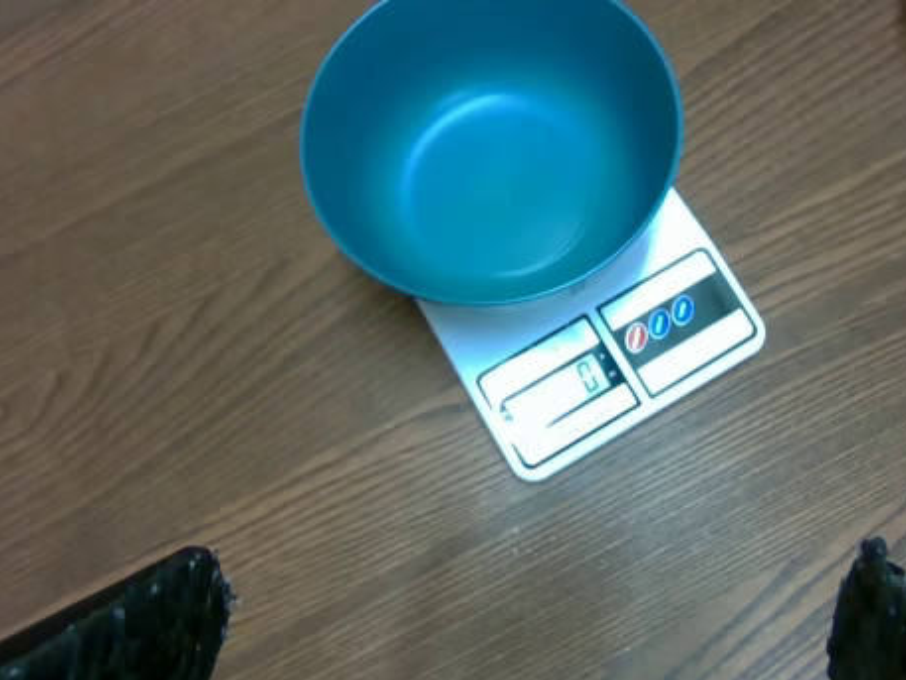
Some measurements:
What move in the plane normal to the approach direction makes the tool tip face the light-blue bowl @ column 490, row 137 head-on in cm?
2.6 cm left, 2.6 cm up.
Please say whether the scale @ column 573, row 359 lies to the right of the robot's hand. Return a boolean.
True
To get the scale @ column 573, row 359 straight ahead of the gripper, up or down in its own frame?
Down.
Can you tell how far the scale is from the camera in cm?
Around 33.6 cm.
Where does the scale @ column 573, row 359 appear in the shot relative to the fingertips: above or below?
Above.
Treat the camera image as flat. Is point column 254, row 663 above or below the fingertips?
Below.
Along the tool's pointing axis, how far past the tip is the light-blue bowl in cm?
Around 29.3 cm.
